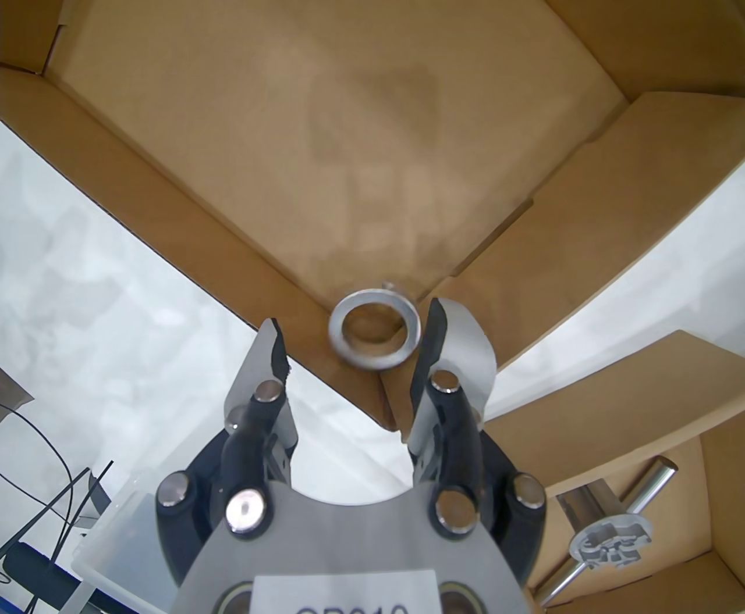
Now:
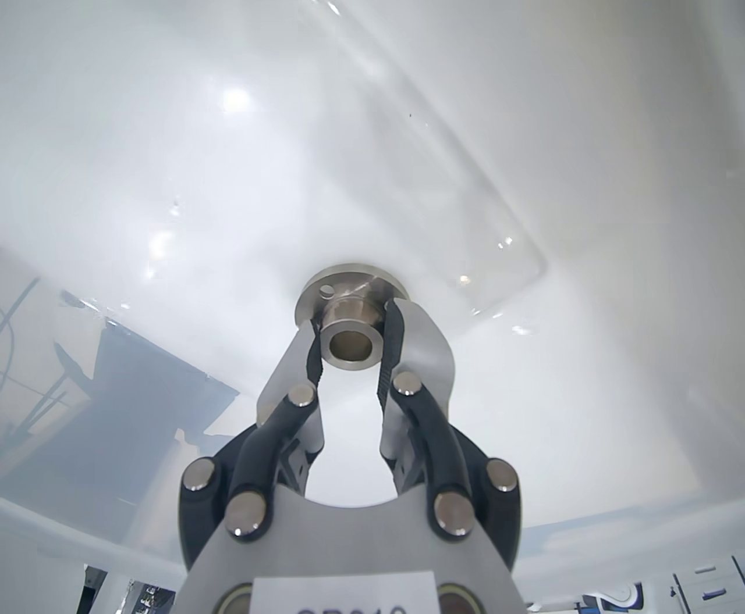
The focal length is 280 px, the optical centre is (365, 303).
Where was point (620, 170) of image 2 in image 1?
hidden
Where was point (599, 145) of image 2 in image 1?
hidden
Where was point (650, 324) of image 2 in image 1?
hidden
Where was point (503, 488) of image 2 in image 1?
on the gripper
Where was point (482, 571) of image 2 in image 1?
on the gripper
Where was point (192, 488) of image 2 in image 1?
on the gripper
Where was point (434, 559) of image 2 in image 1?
on the gripper
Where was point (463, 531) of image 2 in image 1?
on the gripper
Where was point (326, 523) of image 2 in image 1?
on the gripper
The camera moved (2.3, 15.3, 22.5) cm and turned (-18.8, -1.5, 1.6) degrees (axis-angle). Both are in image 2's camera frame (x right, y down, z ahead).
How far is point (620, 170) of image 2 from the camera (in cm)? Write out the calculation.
Match in image 1: hidden, so can't triangulate
Depth ≈ 10.8 cm
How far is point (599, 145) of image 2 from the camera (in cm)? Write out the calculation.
Match in image 1: hidden, so can't triangulate
Depth ≈ 10.3 cm
